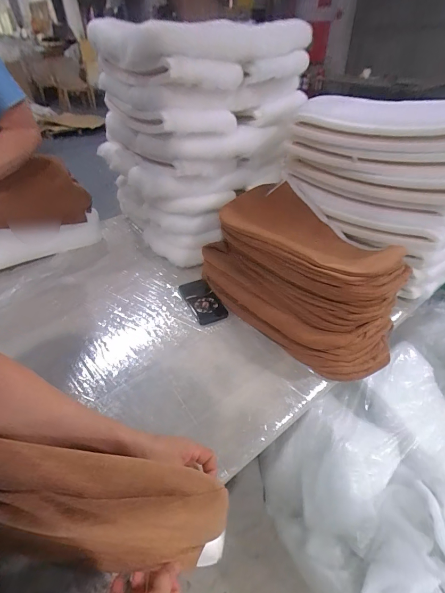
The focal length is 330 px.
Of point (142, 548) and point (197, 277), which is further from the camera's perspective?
point (197, 277)

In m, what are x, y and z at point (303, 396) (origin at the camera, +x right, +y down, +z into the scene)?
(0.166, 0.205, 0.667)

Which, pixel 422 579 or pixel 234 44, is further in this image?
pixel 234 44

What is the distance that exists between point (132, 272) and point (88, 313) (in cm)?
19.3

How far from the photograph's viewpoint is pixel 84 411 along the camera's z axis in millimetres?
437

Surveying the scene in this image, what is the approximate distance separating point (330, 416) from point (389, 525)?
268 millimetres

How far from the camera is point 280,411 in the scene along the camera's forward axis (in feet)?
2.084

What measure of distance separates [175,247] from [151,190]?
0.551ft

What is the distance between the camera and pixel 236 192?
3.104 ft

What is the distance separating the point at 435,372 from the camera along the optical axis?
37.65 inches

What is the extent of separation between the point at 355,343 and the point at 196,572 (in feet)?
3.002

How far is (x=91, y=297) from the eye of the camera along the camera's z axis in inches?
35.12

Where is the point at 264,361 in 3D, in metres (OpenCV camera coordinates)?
(0.091, 0.140, 0.709)

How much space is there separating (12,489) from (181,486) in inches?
6.49

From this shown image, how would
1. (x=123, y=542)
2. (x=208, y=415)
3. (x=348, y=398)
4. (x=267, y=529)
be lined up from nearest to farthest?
(x=123, y=542) → (x=208, y=415) → (x=348, y=398) → (x=267, y=529)

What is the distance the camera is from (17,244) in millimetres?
941

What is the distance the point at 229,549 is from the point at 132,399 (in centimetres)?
80.1

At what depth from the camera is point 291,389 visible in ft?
2.206

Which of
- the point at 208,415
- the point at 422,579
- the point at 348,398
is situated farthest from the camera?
the point at 348,398

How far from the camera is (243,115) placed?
0.860m

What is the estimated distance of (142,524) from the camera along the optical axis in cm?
33.3

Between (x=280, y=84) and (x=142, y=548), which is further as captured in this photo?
(x=280, y=84)

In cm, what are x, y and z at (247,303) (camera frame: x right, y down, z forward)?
(5.8, 1.7, 76.1)
